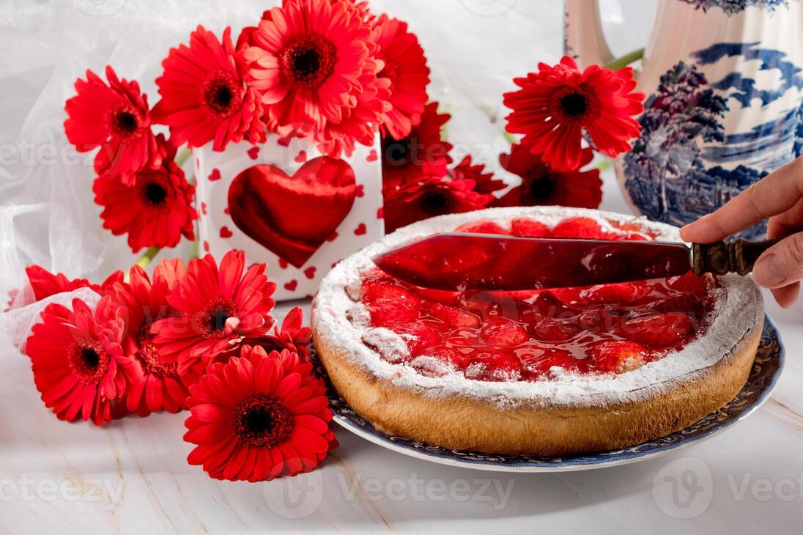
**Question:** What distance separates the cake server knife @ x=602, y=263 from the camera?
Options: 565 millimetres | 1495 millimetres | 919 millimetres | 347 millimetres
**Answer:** 919 millimetres

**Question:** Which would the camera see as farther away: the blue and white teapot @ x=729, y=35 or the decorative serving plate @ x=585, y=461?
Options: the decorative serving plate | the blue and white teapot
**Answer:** the blue and white teapot

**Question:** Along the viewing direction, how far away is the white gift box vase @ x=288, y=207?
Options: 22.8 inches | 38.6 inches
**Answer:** 38.6 inches

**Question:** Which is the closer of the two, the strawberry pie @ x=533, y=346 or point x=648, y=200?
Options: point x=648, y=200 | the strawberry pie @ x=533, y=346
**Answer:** the strawberry pie @ x=533, y=346

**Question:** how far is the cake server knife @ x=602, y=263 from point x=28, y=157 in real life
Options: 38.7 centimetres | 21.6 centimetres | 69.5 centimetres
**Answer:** 38.7 centimetres

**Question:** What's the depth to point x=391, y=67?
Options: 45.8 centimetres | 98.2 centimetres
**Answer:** 98.2 centimetres

